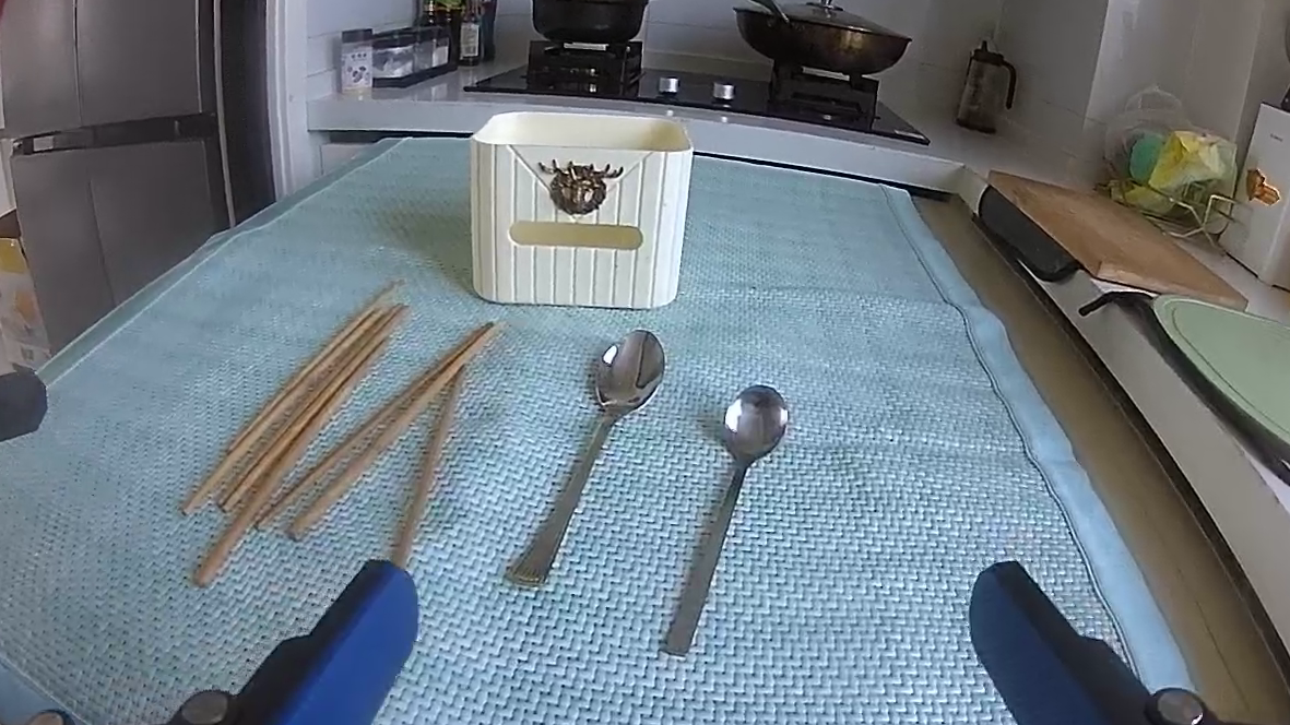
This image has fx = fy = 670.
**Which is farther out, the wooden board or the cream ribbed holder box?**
the wooden board

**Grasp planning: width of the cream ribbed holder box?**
159 mm

